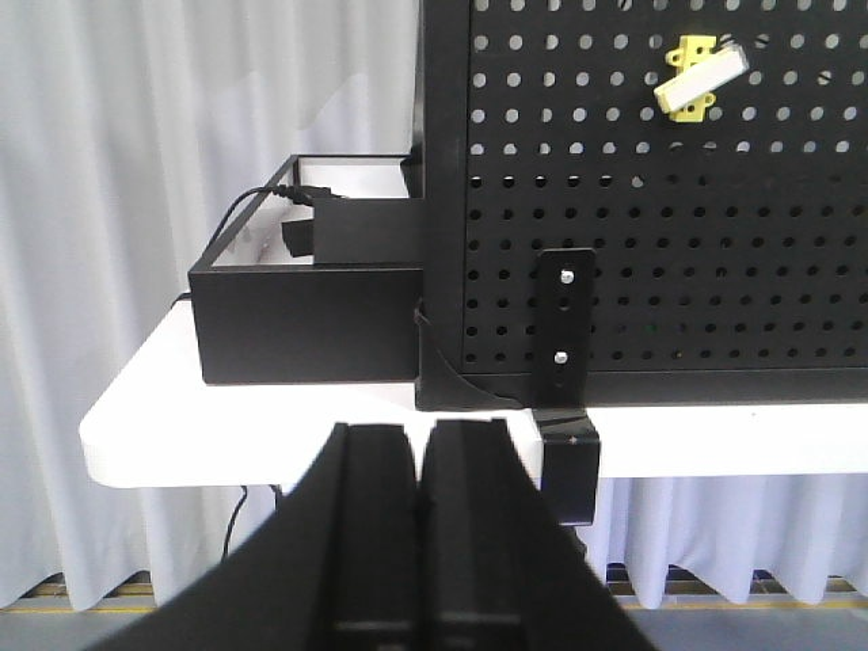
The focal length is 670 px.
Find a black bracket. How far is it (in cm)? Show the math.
Location: (564, 270)
Edges: (532, 387), (583, 386)
Apparent size = √((583 - 532)² + (387 - 386)²) = 51 px
Physical size ≈ 2.8 cm
Distance from the camera = focal length · physical size / apparent size = 670 · 2.8 / 51 = 36.8 cm
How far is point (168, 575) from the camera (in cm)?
115.0
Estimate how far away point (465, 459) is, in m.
0.10
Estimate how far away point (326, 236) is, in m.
0.39
